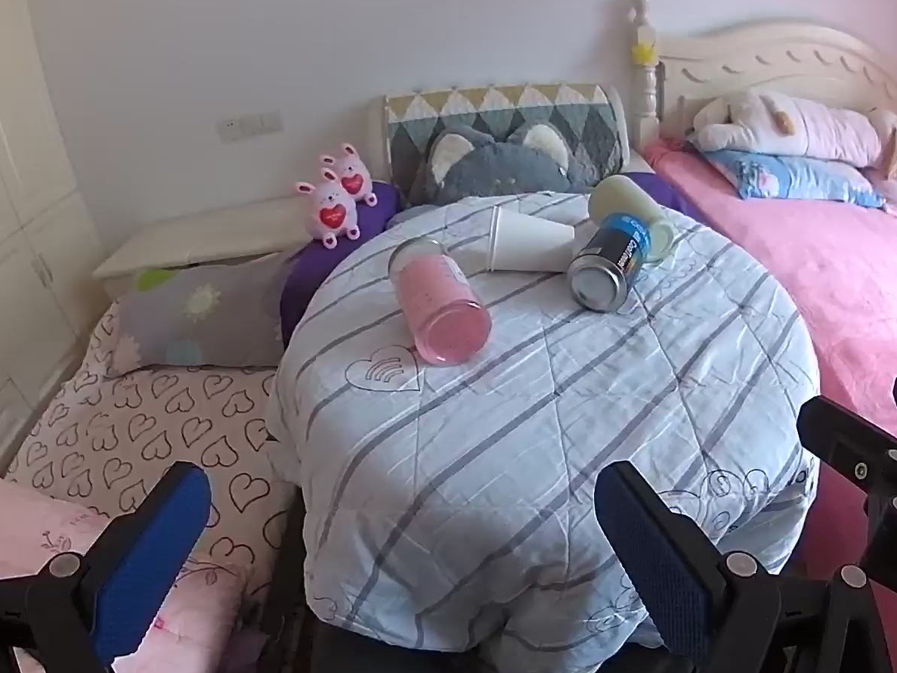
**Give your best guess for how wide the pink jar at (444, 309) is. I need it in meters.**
Looks like 0.06 meters.

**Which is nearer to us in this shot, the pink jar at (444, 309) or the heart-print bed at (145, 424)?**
The pink jar is nearer.

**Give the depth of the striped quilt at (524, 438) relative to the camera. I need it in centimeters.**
It's about 33 centimeters away.

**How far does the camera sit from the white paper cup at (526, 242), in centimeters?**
Depth: 48 centimeters.

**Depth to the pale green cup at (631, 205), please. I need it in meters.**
The pale green cup at (631, 205) sits about 0.49 meters away.

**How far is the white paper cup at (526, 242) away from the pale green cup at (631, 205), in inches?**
Roughly 6 inches in a straight line.

